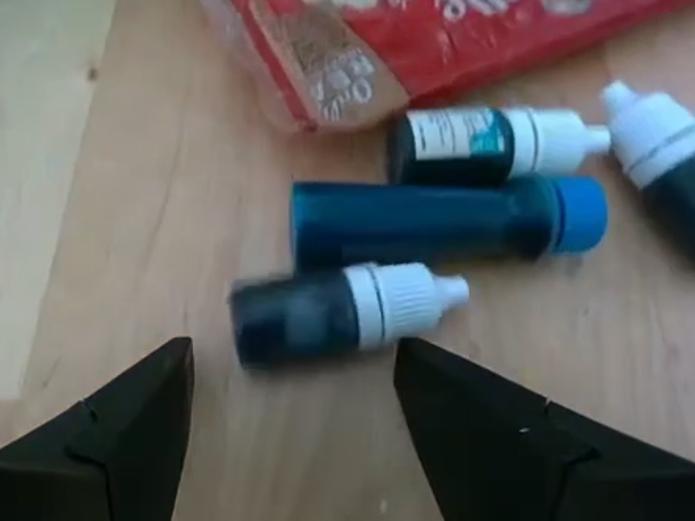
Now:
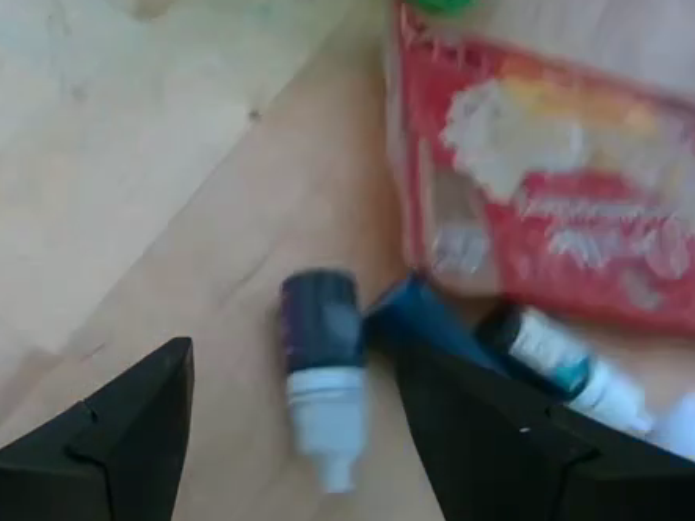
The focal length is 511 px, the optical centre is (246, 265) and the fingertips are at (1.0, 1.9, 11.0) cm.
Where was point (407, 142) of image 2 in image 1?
[237, 10]
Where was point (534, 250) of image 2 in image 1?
[430, 31]
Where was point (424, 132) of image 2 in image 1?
out of view
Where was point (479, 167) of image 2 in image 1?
out of view
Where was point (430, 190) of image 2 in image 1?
[285, 42]
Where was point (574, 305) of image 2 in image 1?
[498, 61]
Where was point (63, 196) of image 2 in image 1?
out of view
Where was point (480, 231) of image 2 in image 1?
[359, 51]
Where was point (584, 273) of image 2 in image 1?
[495, 19]
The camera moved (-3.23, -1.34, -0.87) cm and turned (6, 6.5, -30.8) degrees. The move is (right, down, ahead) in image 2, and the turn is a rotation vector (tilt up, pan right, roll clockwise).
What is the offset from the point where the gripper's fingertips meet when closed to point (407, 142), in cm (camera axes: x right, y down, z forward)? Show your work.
Same point in image 1: (237, 10)
Lens distortion: small
With the camera's turn undone = (237, 10) rotated by (-6, -6.5, 30.8) degrees = (295, 87)
Disparity in x = 295 - 407 = -112 px
Pixels from centre = 295 - 246 = 49 px
Depth = (focal length × move right - pixels from centre × move ahead) / disparity = (511 × (-3.23) - 49 × (-0.87)) / (-112) = (-1650.53 - (-42.63)) / (-112) = -1607.9 / (-112) = 14.4 cm
Right of the camera = (x - centre x) × depth / focal length = (407 - 246) × 14.4 / 511 = 4.5 cm
Down from the camera = (y - centre y) × depth / focal length = (142 - 265) × 14.4 / 511 = -3.5 cm
From the fingertips = (right, down, depth) - fingertips = (4.5, -3.5, 14.4) - (1.0, 1.9, 11.0) = (3.5, -5.4, 3.4) cm
Between the fingers? no
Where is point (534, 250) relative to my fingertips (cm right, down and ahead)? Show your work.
Same point in image 1: (430, 31)
Lens distortion: small
With the camera's turn undone = (430, 31) rotated by (-6, -6.5, 30.8) degrees = (437, 201)
Disparity in x = 437 - 534 = -97 px
Pixels from centre = 437 - 246 = 191 px
Depth = (focal length × move right - pixels from centre × move ahead) / disparity = (511 × (-3.23) - 191 × (-0.87)) / (-97) = (-1650.53 - (-166.17)) / (-97) = -1484.36 / (-97) = 15.3 cm
Right of the camera = (x - centre x) × depth / focal length = (534 - 246) × 15.3 / 511 = 8.6 cm
Down from the camera = (y - centre y) × depth / focal length = (250 - 265) × 15.3 / 511 = -0.4 cm
From the fingertips = (right, down, depth) - fingertips = (8.6, -0.4, 15.3) - (1.0, 1.9, 11.0) = (7.6, -2.3, 4.3) cm
Between the fingers? no
